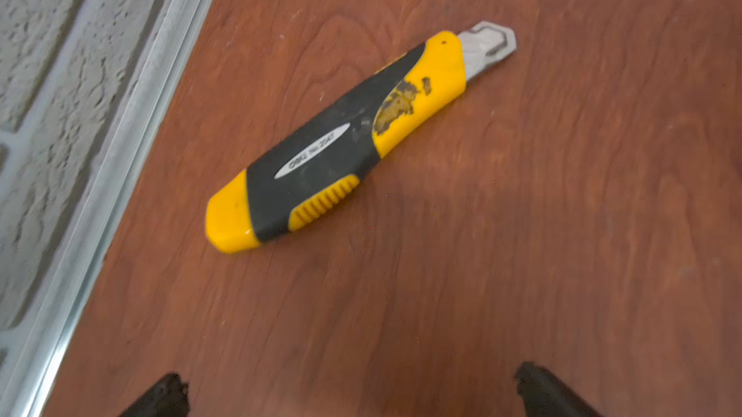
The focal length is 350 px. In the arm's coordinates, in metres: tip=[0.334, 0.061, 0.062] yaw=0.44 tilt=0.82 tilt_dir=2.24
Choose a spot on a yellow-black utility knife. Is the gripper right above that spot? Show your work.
Yellow-black utility knife: at (315, 167)
Going straight down, the gripper lands at: (387, 357)
Gap right in the image ≈ -0.025 m
Gap up in the image ≈ 0.071 m
Image right, in the arm's axes = (cos(yaw), sin(yaw)) = (cos(0.44), sin(0.44)) = (0.905, 0.426)
Image up, in the arm's axes = (-sin(yaw), cos(yaw)) = (-0.426, 0.905)
Move = gap right × image right + gap up × image up = -0.025 × (0.905, 0.426) + 0.071 × (-0.426, 0.905) = (-0.053, 0.054) m
Goal = tip + move = (0.334, 0.061) + (-0.053, 0.054) = (0.281, 0.115) m
Distance to move = √((-0.053)² + 0.054²) = 0.076 m
Lined up (within 0.02 m)? 0.076 ≥ 0.02, so no
